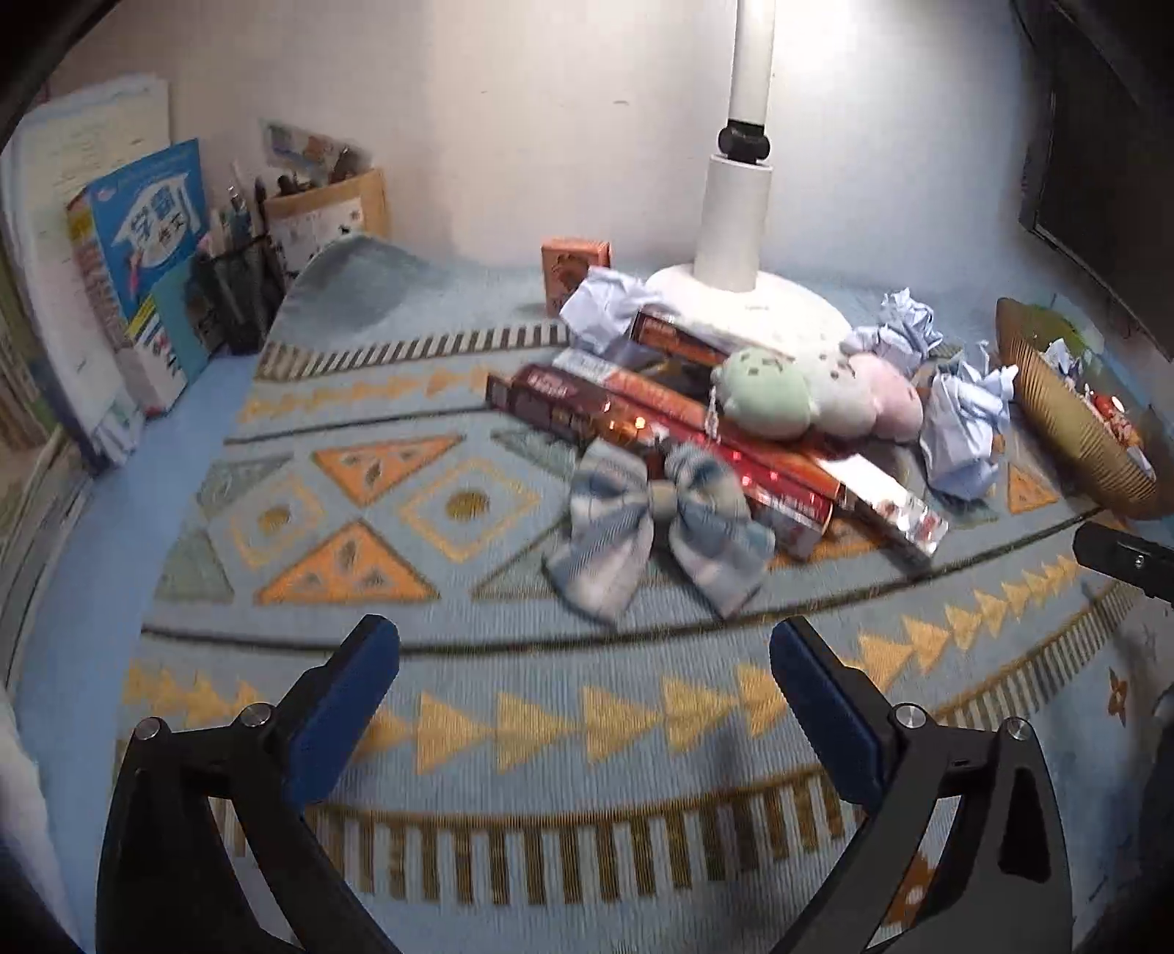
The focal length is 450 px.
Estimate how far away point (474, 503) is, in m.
0.190
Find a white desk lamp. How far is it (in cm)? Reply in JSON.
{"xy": [723, 289], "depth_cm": 30.1}
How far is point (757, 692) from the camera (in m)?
0.134
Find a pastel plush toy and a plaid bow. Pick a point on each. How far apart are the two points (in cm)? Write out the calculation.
Pastel plush toy: at (899, 405), depth ≈ 17.5 cm
Plaid bow: at (723, 551), depth ≈ 15.7 cm
Offset across the image ≈ 11.9 cm
Depth offset = 17.5 - 15.7 = 1.8 cm
Distance = √(offset across the image² + depth offset²) = √(11.9² + 1.8²) = 12.0 cm
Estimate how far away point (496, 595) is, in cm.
16.1
